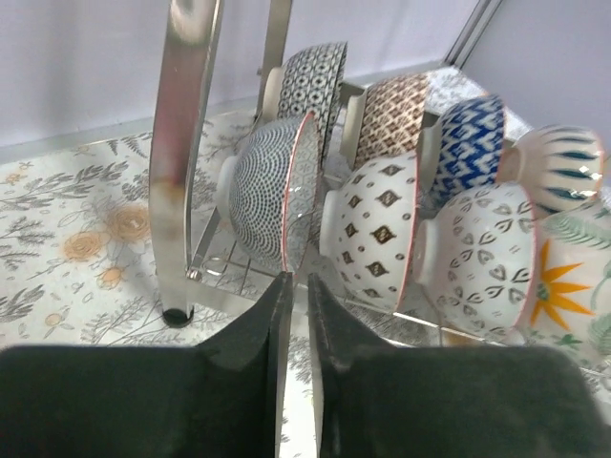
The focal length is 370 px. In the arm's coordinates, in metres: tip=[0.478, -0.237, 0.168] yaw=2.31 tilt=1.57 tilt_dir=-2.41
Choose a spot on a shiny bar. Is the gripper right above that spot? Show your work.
Shiny bar: pixel (194, 19)
Going straight down, the gripper lands at: (248, 393)
Offset right in the picture: about -0.056 m
Offset up in the picture: about 0.072 m
Picture right, in the arm's axes = (cos(yaw), sin(yaw)) = (cos(2.31), sin(2.31)) = (-0.674, 0.739)
Picture up, in the arm's axes = (-sin(yaw), cos(yaw)) = (-0.739, -0.674)
Move = offset right * picture right + offset up * picture up = -0.056 * (-0.674, 0.739) + 0.072 * (-0.739, -0.674) = (-0.015, -0.090) m
Target = tip + move = (0.478, -0.237) + (-0.015, -0.090) = (0.463, -0.327) m
Distance to move = sqrt((-0.015)^2 + (-0.090)^2) = 0.091 m
Lined up (within 0.02 m)? 0.091 >= 0.02, so no
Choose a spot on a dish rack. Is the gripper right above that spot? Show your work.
Dish rack: pixel (183, 285)
Going straight down, the gripper lands at: (248, 393)
Offset right in the picture: about -0.053 m
Offset up in the picture: about 0.043 m
Picture right, in the arm's axes = (cos(yaw), sin(yaw)) = (cos(2.31), sin(2.31)) = (-0.674, 0.739)
Picture up, in the arm's axes = (-sin(yaw), cos(yaw)) = (-0.739, -0.674)
Move = offset right * picture right + offset up * picture up = -0.053 * (-0.674, 0.739) + 0.043 * (-0.739, -0.674) = (0.004, -0.068) m
Target = tip + move = (0.478, -0.237) + (0.004, -0.068) = (0.482, -0.305) m
Distance to move = sqrt(0.004^2 + (-0.068)^2) = 0.068 m
Lined up (within 0.02 m)? 0.068 >= 0.02, so no
